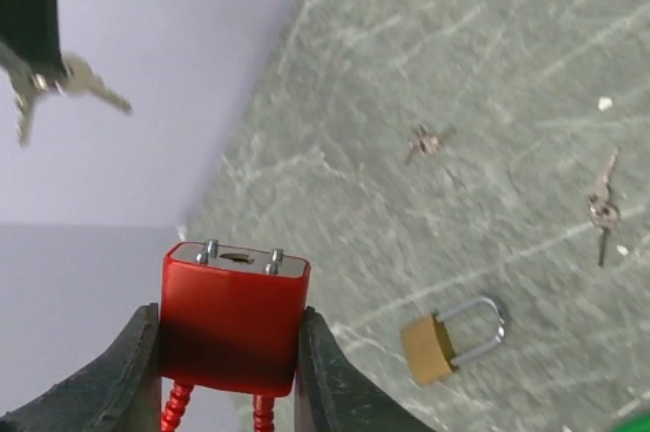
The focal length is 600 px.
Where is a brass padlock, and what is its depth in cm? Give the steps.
Position in the image: (434, 361)
Edges: (441, 312), (465, 360)
Size in the image = √((465 - 441)² + (360 - 312)²) = 54 px
True size ≈ 4.8 cm
Depth = focal length · true size / size in the image = 600 · 4.8 / 54 = 53.3 cm
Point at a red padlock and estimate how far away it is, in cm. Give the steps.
Position in the image: (230, 286)
Edges: (219, 388), (239, 248)
Size in the image = √((239 - 219)² + (388 - 248)²) = 141 px
True size ≈ 3.3 cm
Depth = focal length · true size / size in the image = 600 · 3.3 / 141 = 14.0 cm
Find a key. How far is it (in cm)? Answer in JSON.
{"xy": [81, 83], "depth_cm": 23.5}
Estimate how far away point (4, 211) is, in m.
0.921
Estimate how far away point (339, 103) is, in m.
0.684
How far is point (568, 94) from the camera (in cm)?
44.9
